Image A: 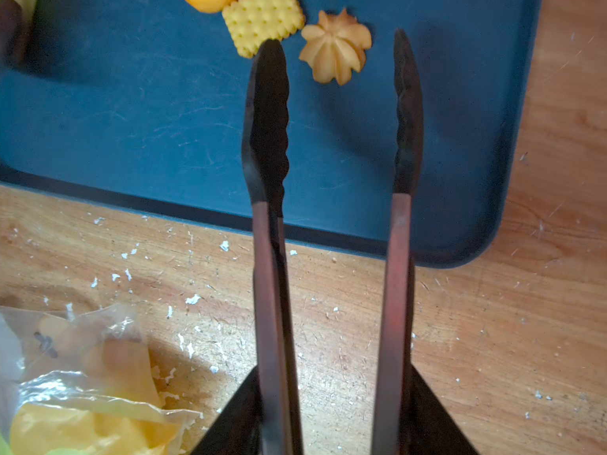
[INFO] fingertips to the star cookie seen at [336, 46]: 17.2 centimeters
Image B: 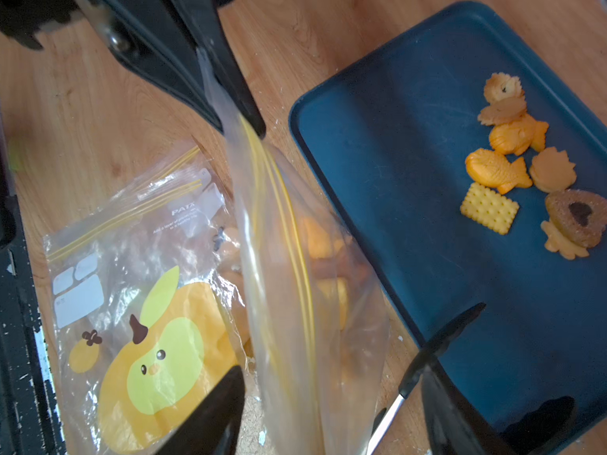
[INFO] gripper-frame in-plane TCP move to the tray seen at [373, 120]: Right 4.1 centimeters, then up 5.6 centimeters
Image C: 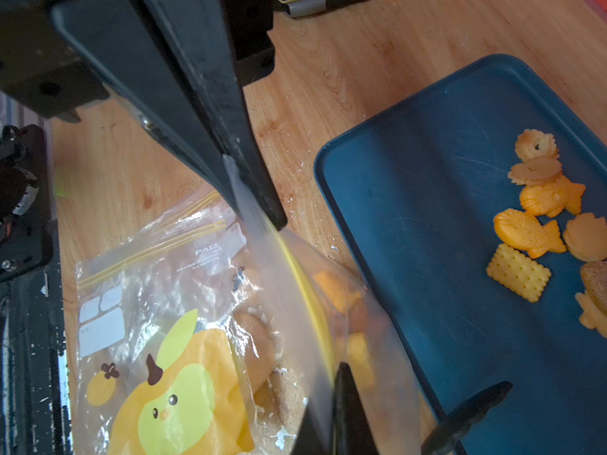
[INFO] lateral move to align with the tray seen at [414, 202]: Right 8.2 centimeters
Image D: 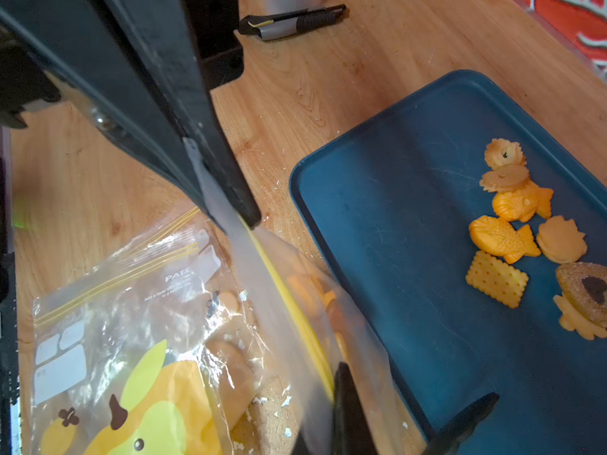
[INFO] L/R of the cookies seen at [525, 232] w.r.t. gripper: Right
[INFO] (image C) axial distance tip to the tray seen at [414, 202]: 20.0 centimeters
